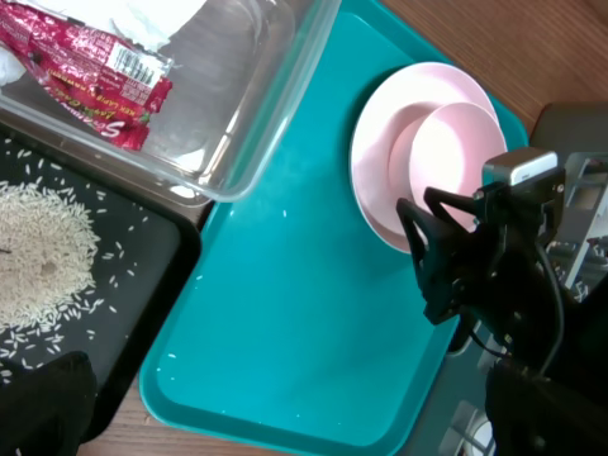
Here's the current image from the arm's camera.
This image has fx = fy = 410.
Give me the range from the camera to the spot at pixel column 204, row 217. Answer in inches. Answer in a sentence.
In this image, the depth of the spot at pixel column 204, row 217 is roughly 14 in.
the spot at pixel column 133, row 67 further than 7 in from cam
True or false?
True
Could you estimate how far the spot at pixel column 229, row 405 is from the camera, in inches? Answer in a sentence.
The camera depth at the spot at pixel column 229, row 405 is 15 in.
What's the depth to the spot at pixel column 469, row 42, in inches? Answer in a sentence.
Relative to the camera, the spot at pixel column 469, row 42 sits at a depth of 17 in.
How far into the scene is the spot at pixel column 215, row 44, counting from the camera, in inches? Answer in a sentence.
The range from the camera to the spot at pixel column 215, row 44 is 13 in.
